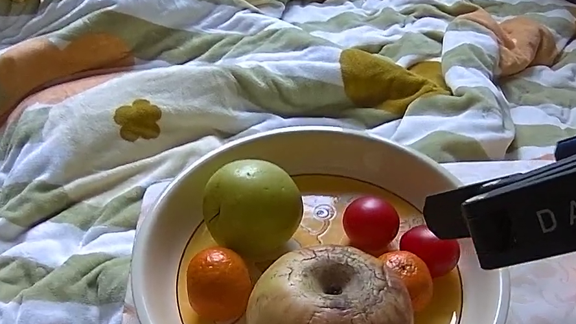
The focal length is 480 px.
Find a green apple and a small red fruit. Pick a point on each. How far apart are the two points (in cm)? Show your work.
Green apple: pixel (250, 201), depth ≈ 24.5 cm
Small red fruit: pixel (441, 253), depth ≈ 24.8 cm
Offset across the image ≈ 10.5 cm
Depth offset = 24.8 - 24.5 = 0.3 cm
Total distance = √(offset across the image² + depth offset²) = √(10.5² + 0.3²) = 10.5 cm
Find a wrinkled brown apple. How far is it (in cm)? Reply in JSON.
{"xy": [330, 317], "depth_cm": 18.0}
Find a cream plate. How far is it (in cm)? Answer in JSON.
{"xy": [304, 151], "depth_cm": 30.6}
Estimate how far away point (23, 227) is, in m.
0.538
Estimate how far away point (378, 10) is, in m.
0.882
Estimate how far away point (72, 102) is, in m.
0.618
